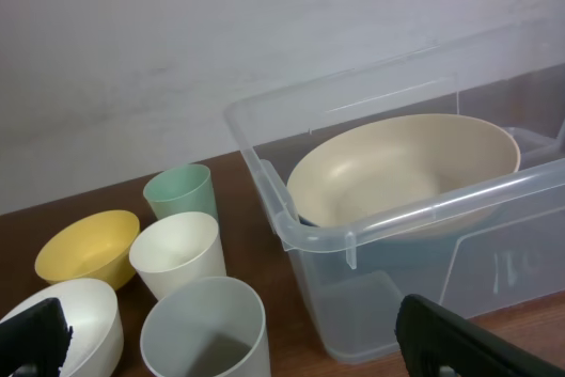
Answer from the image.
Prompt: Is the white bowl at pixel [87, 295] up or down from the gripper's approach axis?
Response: down

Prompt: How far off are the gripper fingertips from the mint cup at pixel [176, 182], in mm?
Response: 317mm

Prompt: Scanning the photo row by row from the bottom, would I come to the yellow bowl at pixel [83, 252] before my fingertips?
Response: no

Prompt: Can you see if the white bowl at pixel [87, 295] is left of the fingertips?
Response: yes

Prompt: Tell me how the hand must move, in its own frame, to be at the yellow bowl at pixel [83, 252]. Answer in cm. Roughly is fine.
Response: left: 19cm, down: 18cm, forward: 28cm

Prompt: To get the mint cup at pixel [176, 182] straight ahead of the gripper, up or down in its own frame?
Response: down

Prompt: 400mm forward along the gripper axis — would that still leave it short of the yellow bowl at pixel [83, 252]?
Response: no

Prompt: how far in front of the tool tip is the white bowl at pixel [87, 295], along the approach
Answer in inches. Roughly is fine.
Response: 7in

